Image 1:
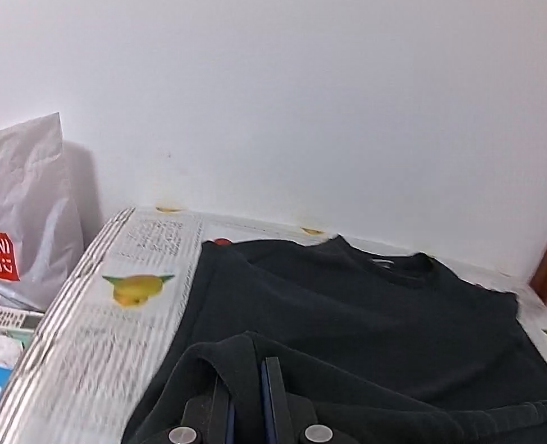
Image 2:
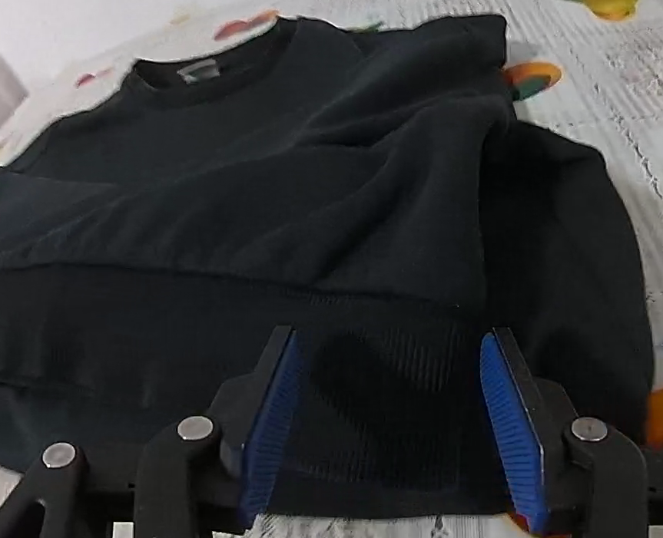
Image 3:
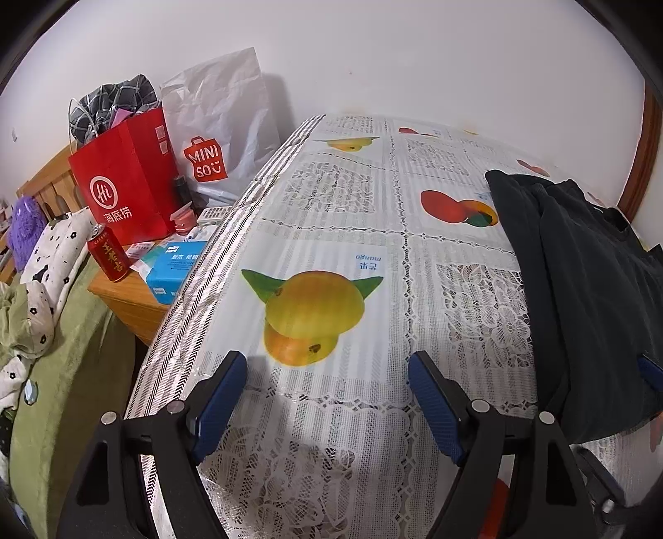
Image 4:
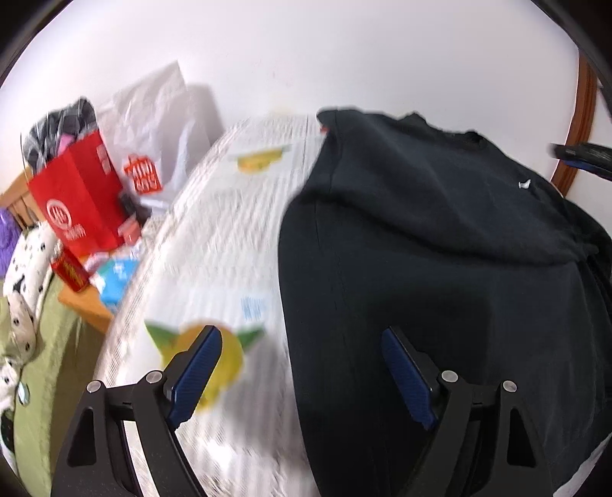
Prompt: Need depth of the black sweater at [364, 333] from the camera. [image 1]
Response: 35.8 cm.

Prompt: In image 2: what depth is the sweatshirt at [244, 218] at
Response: 16.8 cm.

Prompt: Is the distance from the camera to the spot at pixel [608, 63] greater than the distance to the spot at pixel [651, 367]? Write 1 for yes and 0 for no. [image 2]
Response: 1

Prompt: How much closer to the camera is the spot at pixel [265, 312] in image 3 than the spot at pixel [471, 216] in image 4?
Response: 5.1 cm.

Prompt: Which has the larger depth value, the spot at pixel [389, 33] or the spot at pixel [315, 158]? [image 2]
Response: The spot at pixel [389, 33].

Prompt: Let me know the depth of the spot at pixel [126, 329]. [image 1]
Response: 30.5 cm.

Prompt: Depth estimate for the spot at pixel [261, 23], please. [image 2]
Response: 47.3 cm.

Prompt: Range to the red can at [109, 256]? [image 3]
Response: 34.9 cm.

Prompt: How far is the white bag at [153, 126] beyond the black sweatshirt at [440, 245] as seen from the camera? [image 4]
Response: 14.3 cm.

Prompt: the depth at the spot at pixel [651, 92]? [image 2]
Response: 23.2 cm.

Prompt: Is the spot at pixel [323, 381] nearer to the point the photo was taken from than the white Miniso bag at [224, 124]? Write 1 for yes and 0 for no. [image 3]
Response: 1

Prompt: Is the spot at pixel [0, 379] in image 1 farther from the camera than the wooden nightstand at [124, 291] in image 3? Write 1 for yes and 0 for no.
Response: 0

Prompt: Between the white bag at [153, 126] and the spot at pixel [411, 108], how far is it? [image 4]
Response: 50.7 cm.

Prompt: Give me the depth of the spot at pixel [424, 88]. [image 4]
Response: 33.2 cm.

